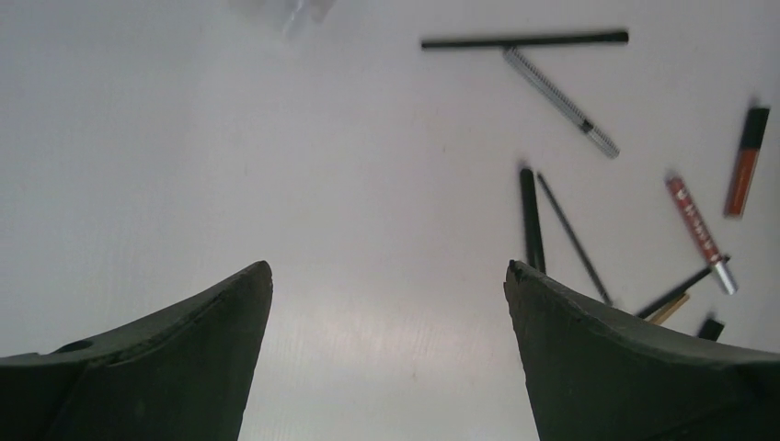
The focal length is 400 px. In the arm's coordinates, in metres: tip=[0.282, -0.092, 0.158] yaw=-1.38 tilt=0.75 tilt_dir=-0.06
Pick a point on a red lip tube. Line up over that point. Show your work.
Red lip tube: pixel (675, 184)
Where the gripper would land: (343, 213)
Offset right in the image: about 0.298 m
Offset up in the image: about 0.018 m
Image right, in the arm's axes = (cos(yaw), sin(yaw)) = (cos(-1.38), sin(-1.38)) = (0.190, -0.982)
Image up, in the arm's axes = (-sin(yaw), cos(yaw)) = (0.982, 0.190)
Move = offset right * image right + offset up * image up = 0.298 * (0.190, -0.982) + 0.018 * (0.982, 0.190) = (0.074, -0.289) m
Goal = tip + move = (0.282, -0.092) + (0.074, -0.289) = (0.356, -0.381) m
Distance to move = sqrt(0.074^2 + (-0.289)^2) = 0.298 m
Lined up before the move (within 0.02 m)? 0.298 >= 0.02, so no
